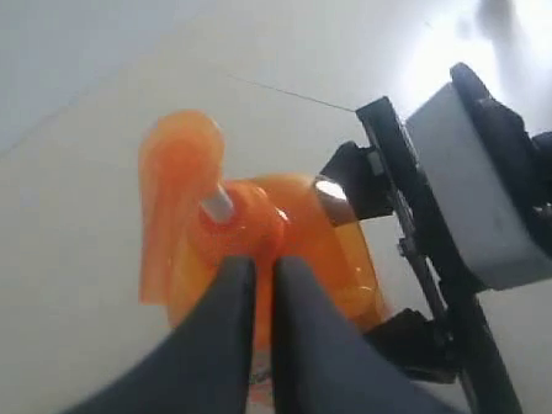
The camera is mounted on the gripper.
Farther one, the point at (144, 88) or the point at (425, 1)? point at (425, 1)
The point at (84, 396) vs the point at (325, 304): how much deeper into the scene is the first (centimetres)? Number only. 36.0
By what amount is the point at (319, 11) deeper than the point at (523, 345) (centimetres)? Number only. 44.6
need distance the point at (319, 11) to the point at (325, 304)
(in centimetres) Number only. 92.9
